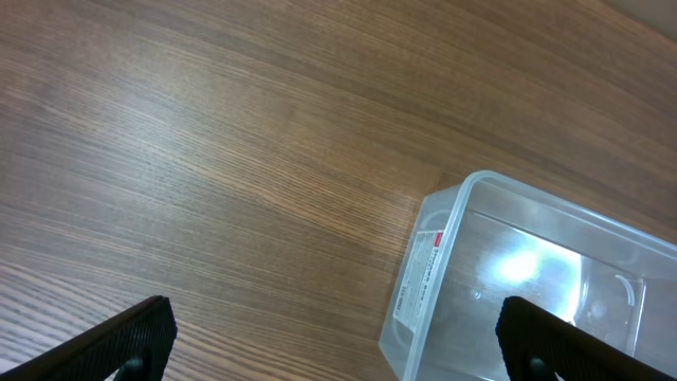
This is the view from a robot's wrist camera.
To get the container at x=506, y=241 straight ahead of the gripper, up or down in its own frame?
down
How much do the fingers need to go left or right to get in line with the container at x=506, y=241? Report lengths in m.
0.179 m to the right
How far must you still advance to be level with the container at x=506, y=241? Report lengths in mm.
235 mm
